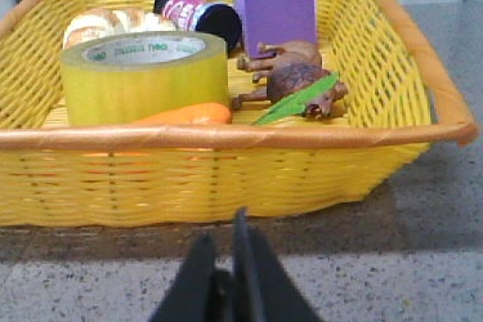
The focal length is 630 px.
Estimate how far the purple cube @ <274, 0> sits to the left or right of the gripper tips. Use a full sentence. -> Centering the tool tip on the purple cube @ <274, 0> calls for a sideways translation of 4.1 centimetres right.
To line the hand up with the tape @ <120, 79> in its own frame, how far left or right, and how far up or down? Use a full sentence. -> It's 6.2 centimetres left and 4.3 centimetres down in the gripper's frame.
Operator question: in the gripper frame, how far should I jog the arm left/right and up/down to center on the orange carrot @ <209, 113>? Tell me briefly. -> It's 0.9 centimetres left and 4.5 centimetres down.
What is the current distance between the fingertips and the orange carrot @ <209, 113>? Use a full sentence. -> The gap from the gripper tips to the orange carrot @ <209, 113> is around 20.9 centimetres.
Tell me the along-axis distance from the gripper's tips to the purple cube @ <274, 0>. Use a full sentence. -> The purple cube @ <274, 0> lies ahead of the gripper tips, along the gripper axis, by 42.1 centimetres.
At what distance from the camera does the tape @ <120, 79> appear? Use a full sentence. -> The image puts the tape @ <120, 79> at a depth of 37.2 centimetres.
